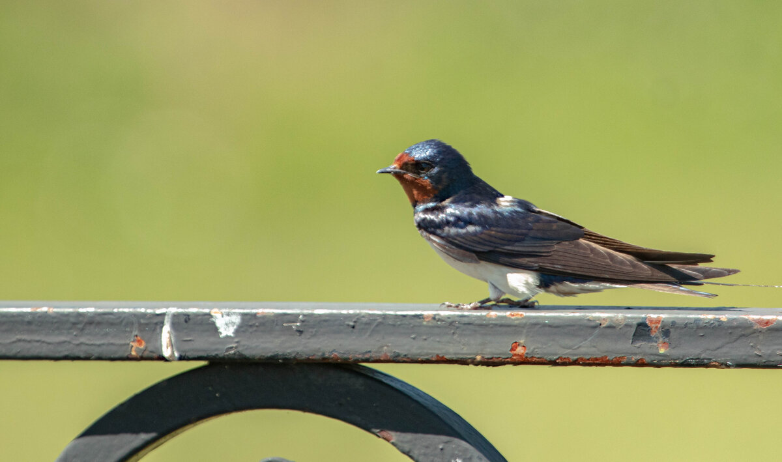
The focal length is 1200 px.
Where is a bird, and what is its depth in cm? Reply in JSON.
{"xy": [527, 239], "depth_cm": 47.9}
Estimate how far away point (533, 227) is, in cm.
48.0
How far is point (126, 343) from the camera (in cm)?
33.4
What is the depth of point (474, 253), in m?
0.484
